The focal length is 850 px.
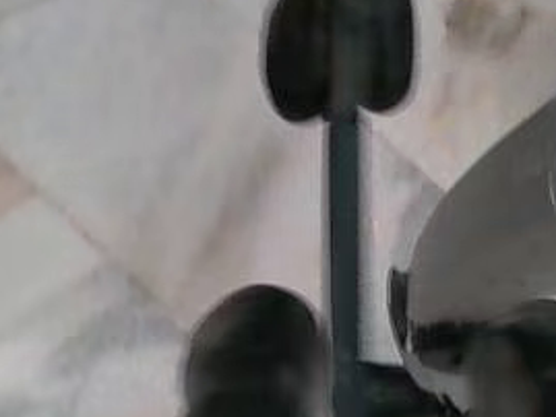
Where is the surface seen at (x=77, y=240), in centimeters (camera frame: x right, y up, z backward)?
(-21.5, -3.7, -92.4)

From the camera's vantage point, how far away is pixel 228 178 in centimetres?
96.2

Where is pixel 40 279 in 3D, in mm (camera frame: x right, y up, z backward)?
(-250, -78, -905)

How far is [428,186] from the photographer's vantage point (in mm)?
966

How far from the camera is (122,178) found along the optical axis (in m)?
0.958

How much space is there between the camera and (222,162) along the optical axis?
3.183 feet

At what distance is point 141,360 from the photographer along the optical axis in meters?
0.871

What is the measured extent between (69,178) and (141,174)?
7.9 cm

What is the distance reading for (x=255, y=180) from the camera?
96.2 cm

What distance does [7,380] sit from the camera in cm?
85.7

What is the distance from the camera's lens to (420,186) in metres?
0.965

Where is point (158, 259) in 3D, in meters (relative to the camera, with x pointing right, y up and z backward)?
(-0.128, -0.057, -0.919)

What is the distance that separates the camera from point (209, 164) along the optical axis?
3.178 ft

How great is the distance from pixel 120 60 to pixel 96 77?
36 mm
